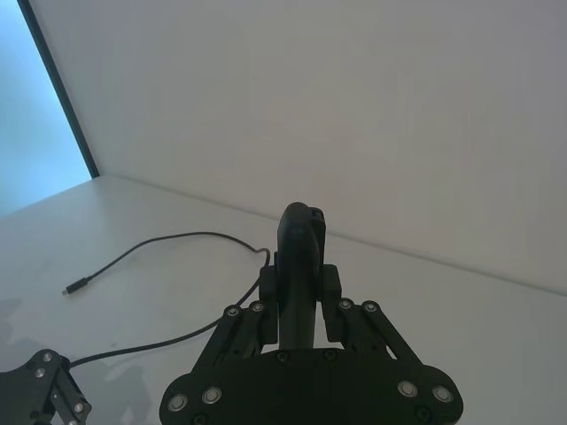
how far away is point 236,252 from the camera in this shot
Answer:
About 57.1cm.
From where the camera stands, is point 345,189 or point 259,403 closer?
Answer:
Point 259,403.
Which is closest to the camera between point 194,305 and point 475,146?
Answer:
Point 475,146.
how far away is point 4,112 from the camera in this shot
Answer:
About 82.0cm.
